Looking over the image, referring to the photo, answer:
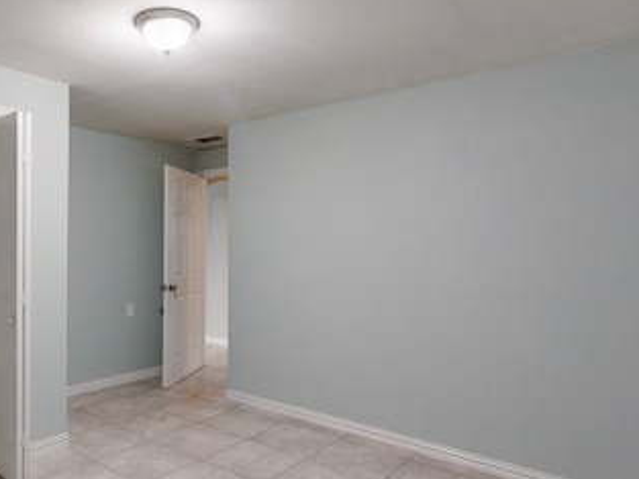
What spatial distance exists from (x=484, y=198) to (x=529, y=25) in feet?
3.42

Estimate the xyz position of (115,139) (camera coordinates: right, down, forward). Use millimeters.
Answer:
(-2079, -1010, 4724)

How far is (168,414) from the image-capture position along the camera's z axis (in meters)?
3.94

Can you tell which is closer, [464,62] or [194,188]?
[464,62]

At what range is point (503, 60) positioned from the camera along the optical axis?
3.27 m

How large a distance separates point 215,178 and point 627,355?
412 centimetres

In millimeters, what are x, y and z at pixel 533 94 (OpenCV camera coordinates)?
(1202, -855, 3297)

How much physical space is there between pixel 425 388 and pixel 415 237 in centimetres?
103

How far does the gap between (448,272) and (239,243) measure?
5.93 feet

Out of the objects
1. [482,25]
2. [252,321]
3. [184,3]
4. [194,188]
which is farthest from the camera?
[194,188]

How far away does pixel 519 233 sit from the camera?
333 cm

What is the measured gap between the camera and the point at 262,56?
2934 mm

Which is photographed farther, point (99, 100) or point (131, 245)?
point (131, 245)

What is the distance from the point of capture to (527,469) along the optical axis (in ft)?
10.7

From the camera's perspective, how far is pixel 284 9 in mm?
2378

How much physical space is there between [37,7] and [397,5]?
1.68 m

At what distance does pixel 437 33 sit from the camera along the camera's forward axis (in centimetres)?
281

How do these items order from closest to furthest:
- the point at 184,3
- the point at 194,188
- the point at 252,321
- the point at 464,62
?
the point at 184,3 < the point at 464,62 < the point at 252,321 < the point at 194,188

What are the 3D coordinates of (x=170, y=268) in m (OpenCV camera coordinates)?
(-1.49, 0.28, 4.70)

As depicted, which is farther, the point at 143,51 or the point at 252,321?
the point at 252,321

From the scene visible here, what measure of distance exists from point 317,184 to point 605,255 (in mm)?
1902

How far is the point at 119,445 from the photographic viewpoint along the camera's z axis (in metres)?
3.24

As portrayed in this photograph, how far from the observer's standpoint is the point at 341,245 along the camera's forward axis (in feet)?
13.0
